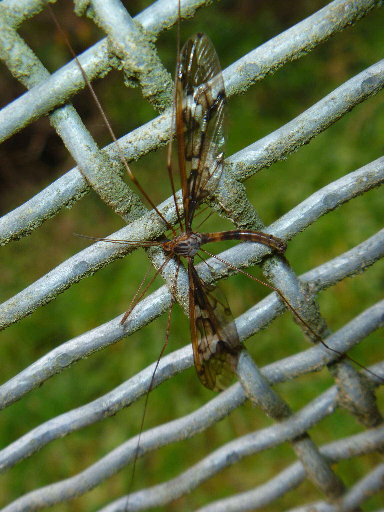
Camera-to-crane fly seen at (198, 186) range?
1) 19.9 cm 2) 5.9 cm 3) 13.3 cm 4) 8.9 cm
2) 5.9 cm
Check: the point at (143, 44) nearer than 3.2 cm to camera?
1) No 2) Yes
1) No
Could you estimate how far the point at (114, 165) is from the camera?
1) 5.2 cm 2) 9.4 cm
1) 5.2 cm
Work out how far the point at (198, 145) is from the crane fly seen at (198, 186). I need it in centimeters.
0.6 cm
